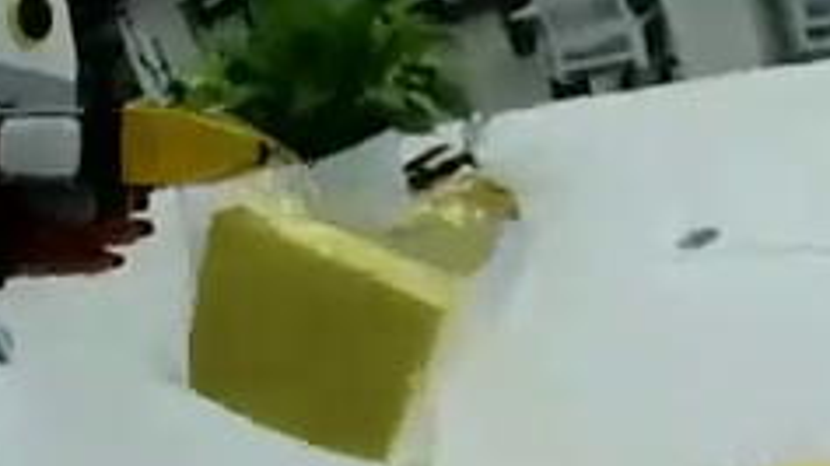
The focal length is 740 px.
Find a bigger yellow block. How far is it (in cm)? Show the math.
Pixel: (316, 327)
Edges: (270, 426), (349, 231)
Span in pixels = sqrt((349 - 270)^2 + (426 - 231)^2) = 210 px
True span: about 7.3 cm
Depth = focal length * true span / span in pixels = 740 * 7.3 / 210 = 25.7 cm
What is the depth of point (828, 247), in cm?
52.9
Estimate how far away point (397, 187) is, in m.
0.932
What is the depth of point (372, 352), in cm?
23.2
